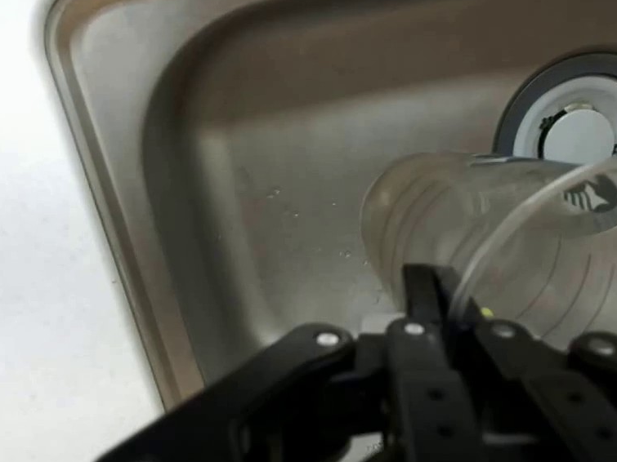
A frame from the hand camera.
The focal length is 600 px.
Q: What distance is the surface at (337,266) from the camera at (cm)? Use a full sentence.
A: Along the camera's viewing axis, the surface at (337,266) is 59.1 cm out.
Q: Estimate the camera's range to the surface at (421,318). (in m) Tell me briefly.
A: The surface at (421,318) is at a depth of 0.134 m.
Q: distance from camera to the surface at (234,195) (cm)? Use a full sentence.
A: Measured from the camera, the surface at (234,195) is 55.6 cm away.
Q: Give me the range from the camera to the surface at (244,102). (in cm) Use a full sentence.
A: In camera coordinates, the surface at (244,102) has a depth of 53.2 cm.
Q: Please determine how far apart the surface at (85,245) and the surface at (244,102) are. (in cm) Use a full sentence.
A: The surface at (85,245) and the surface at (244,102) are 21.8 cm apart.
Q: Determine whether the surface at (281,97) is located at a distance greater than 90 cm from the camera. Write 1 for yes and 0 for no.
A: 0
